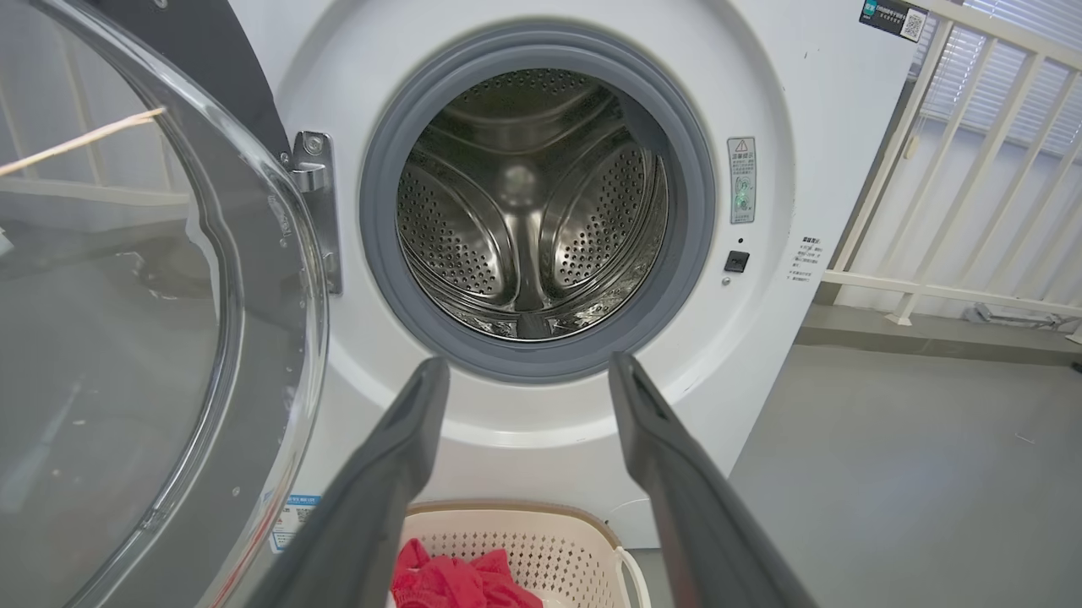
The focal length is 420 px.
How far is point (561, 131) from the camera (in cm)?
60.8
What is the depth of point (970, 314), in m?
1.413
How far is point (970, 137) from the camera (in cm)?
112.1
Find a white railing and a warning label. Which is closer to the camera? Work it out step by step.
White railing: pixel (947, 210), depth ≈ 121.1 cm
Warning label: pixel (741, 180), depth ≈ 36.5 cm
Compare the depths: 36.5 < 121.1
Closer: warning label
